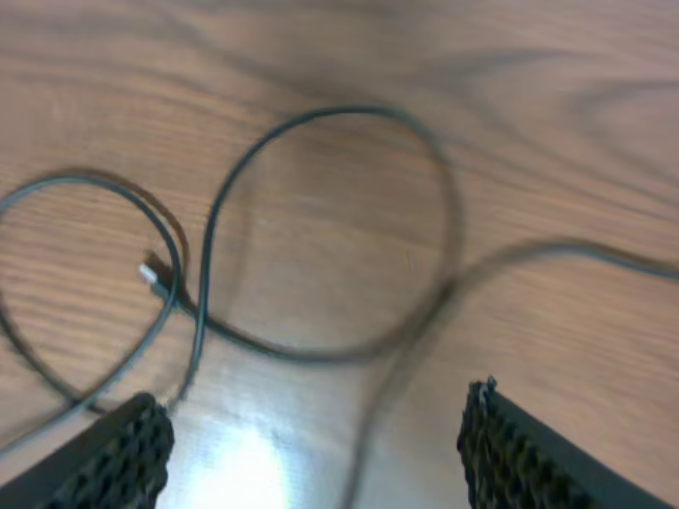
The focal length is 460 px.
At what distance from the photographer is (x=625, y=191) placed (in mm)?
307

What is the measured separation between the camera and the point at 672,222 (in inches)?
12.13

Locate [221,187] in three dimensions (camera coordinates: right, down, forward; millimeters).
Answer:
(-76, -43, 290)

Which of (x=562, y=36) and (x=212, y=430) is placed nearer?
(x=212, y=430)

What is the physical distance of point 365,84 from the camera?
0.298 meters

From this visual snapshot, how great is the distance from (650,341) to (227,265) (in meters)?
0.277

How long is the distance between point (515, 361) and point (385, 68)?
20.6 cm

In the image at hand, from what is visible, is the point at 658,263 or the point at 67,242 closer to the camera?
the point at 67,242

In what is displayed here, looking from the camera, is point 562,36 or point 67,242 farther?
point 562,36

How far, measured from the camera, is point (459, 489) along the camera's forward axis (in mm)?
294

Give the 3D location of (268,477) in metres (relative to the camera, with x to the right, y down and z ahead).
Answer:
(-0.045, 0.140, 0.286)

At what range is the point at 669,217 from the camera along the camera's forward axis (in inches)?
12.13

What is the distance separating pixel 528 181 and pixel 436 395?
0.150 m

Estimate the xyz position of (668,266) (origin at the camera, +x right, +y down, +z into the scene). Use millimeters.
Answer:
(214, 8, 307)

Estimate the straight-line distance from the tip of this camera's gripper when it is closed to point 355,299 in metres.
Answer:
0.199

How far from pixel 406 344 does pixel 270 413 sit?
0.316ft

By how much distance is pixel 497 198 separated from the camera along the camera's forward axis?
0.301 metres

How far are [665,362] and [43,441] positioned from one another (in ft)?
1.314

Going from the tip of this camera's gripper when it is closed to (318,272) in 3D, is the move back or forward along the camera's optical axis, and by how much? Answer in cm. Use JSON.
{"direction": "forward", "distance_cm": 19.7}

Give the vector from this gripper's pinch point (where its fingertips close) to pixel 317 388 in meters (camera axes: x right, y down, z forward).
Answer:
(-0.009, 0.051, 0.195)

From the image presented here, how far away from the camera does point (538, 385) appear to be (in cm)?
29.9

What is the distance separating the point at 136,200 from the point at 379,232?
0.155m

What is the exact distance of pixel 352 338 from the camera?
29.2cm

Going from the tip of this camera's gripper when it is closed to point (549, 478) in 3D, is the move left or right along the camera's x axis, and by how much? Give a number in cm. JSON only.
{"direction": "right", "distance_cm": 3.6}

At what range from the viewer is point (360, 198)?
0.295 meters
